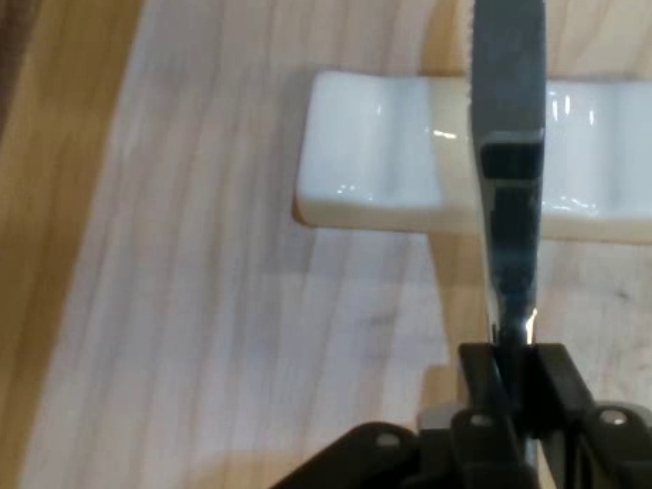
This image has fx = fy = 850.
The estimated depth of the spot at (234,288) from the camera is 25.4 cm.
The spot at (499,301) appears at a camera distance of 17.6 cm.
The camera's distance to the spot at (559,459) comes out to 14.9 cm.
Measured from the camera, the spot at (95,461) is 24.7 cm away.
